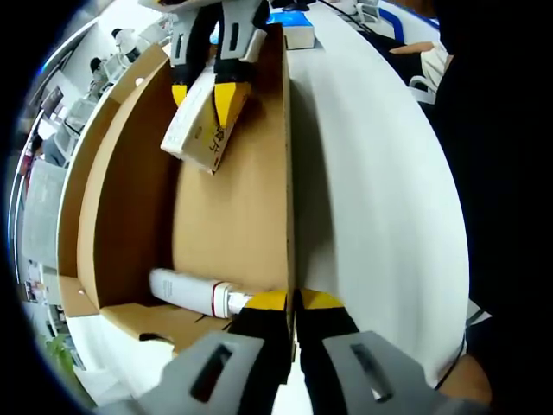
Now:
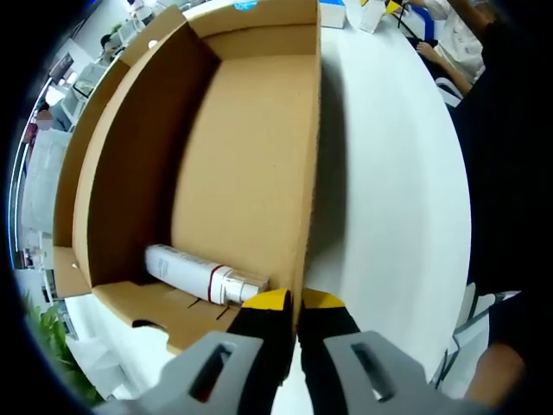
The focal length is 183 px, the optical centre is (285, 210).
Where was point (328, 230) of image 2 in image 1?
[318, 237]
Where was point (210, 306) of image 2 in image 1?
[215, 321]
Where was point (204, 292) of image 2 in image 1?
[208, 308]
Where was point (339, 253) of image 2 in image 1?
[332, 257]
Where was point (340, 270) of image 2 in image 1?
[335, 273]
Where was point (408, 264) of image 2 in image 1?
[402, 257]
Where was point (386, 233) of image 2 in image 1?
[375, 231]
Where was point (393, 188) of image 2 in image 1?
[374, 188]
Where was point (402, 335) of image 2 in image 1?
[411, 328]
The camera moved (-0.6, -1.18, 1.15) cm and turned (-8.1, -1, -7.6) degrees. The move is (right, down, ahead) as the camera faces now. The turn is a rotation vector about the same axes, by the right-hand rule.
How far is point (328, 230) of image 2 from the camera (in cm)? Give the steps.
Same point in image 1: (318, 237)
Lens distortion: small
Without the rotation = (318, 237) rotated by (8.1, 1, 7.6) degrees = (319, 215)
Disparity in y = 215 − 230 = -15 px
Pixels from centre = 215 − 210 = 5 px
Depth = (focal length × move down − pixels from centre × move ahead) / disparity = (183 × (-1.18) − 5 × 1.15) / (-15) = (-215.94 − 5.75) / (-15) = -221.69 / (-15) = 14.8 cm
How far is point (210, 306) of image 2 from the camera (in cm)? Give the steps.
Same point in image 1: (215, 321)
Lens distortion: too large to triangulate
Estimated depth ≈ 11.6 cm
